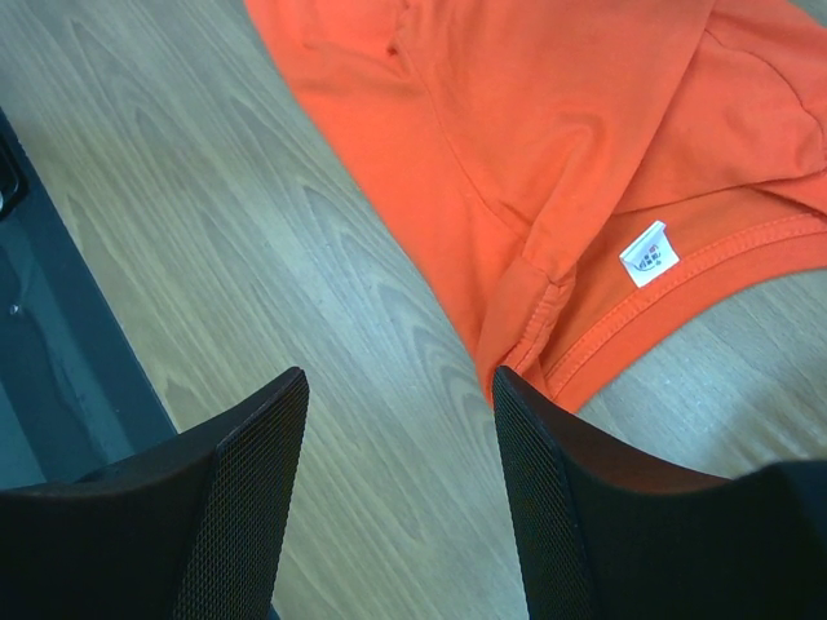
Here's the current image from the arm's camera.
Query: Imagine someone sliding the small white label over to the cloth @ [518, 136]. Right or left, in the image?
Result: left
Query: Is the gripper's fingertip position short of the cloth @ [518, 136] after moving 10 cm forward? Write 1 for yes and 0 for no.
Result: 1
Query: In image coordinates, must the small white label move up or down to reach the cloth @ [518, 136]?
Result: up
